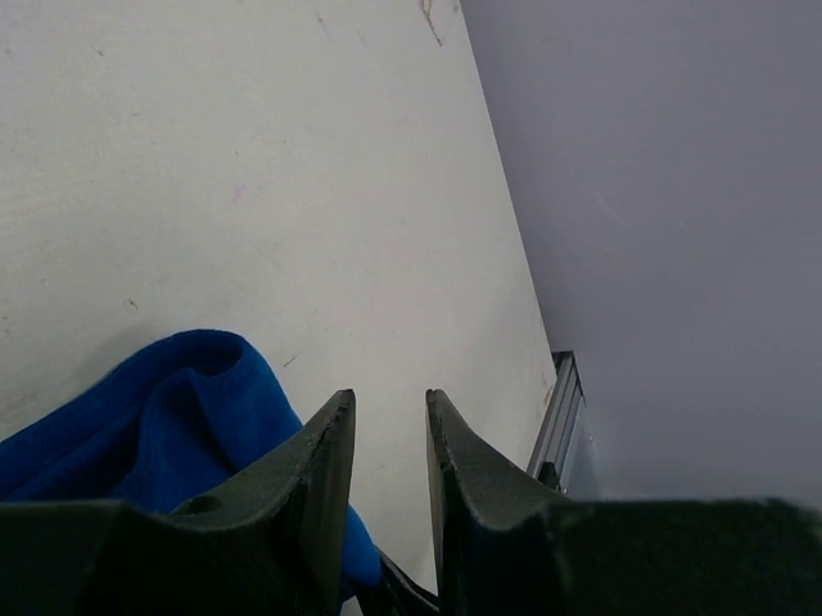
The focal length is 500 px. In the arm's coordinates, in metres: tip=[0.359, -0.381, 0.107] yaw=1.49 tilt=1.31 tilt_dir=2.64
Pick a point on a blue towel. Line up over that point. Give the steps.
Blue towel: at (195, 407)
Spot straight below the gripper: (191, 404)
Gap right in the image ≈ -0.022 m
Gap up in the image ≈ -0.003 m
Image right, in the arm's axes = (cos(yaw), sin(yaw)) = (cos(1.49), sin(1.49)) = (0.081, 0.997)
Image up, in the arm's axes = (-sin(yaw), cos(yaw)) = (-0.997, 0.081)
Move = gap right × image right + gap up × image up = -0.022 × (0.081, 0.997) + (-0.003) × (-0.997, 0.081) = (0.001, -0.022) m
Goal = tip + move = (0.359, -0.381) + (0.001, -0.022) = (0.360, -0.403) m
Distance to move = √(0.001² + (-0.022)²) = 0.022 m
Lined up to begin with (within 0.02 m)? 0.022 ≥ 0.02, so no
